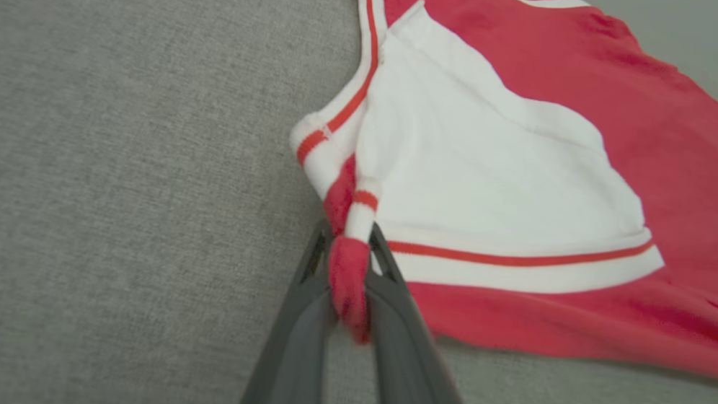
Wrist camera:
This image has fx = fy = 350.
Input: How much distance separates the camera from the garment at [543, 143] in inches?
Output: 6.9 inches.
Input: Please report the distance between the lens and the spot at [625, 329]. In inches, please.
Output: 6.0 inches.
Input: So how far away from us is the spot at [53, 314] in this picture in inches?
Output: 3.8 inches.
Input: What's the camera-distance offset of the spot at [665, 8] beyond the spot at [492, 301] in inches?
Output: 20.9 inches.
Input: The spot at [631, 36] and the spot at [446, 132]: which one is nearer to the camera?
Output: The spot at [446, 132].
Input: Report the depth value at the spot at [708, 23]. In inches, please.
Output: 26.5 inches.
